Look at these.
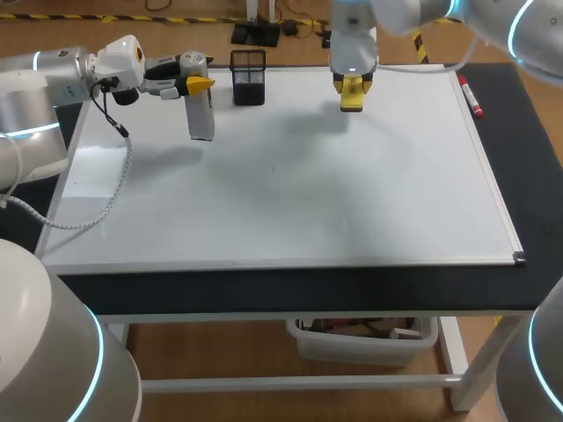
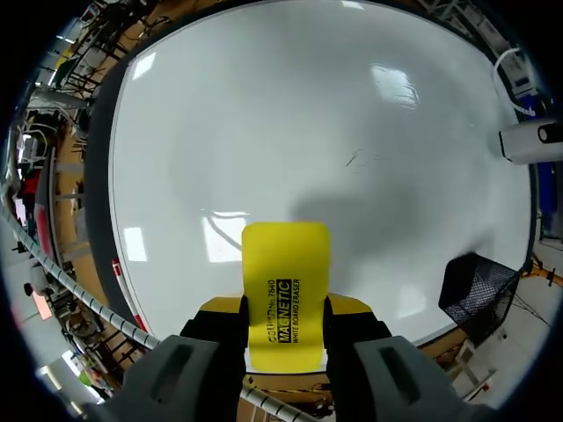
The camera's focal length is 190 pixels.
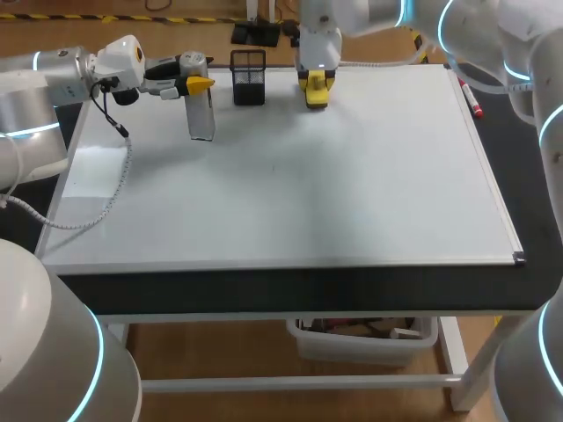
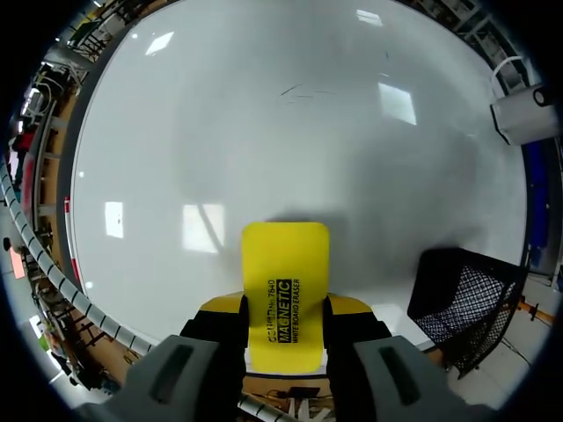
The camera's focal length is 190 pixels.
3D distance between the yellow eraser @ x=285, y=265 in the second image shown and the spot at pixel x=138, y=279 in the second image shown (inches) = 10
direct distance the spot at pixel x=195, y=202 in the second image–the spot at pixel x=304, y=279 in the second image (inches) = 6
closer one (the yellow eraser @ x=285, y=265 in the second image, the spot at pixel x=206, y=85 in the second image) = yellow eraser @ x=285, y=265 in the second image
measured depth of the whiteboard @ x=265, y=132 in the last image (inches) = 5
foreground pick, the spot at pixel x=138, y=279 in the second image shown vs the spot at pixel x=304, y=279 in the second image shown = spot at pixel x=304, y=279 in the second image shown
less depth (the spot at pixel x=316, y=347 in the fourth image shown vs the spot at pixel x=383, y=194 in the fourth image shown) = spot at pixel x=316, y=347 in the fourth image shown
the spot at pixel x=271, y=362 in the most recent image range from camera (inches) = 3
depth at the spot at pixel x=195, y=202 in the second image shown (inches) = 7
